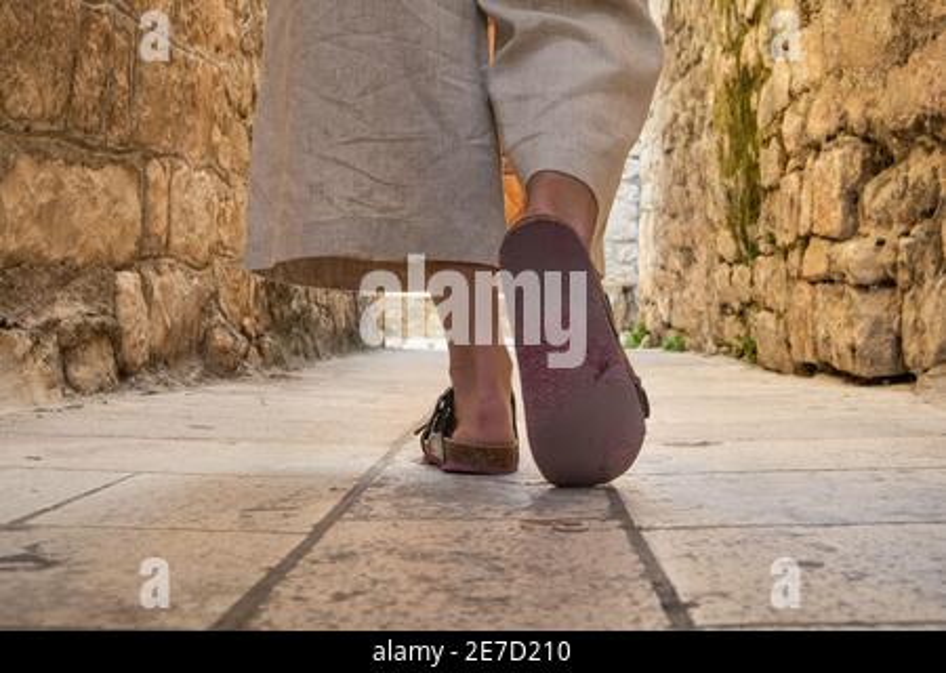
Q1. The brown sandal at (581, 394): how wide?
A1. 0.3 feet

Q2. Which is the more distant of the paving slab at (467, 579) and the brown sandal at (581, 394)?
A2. My answer is the brown sandal.

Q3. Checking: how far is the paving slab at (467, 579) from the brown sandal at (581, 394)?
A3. roughly 1.0 feet

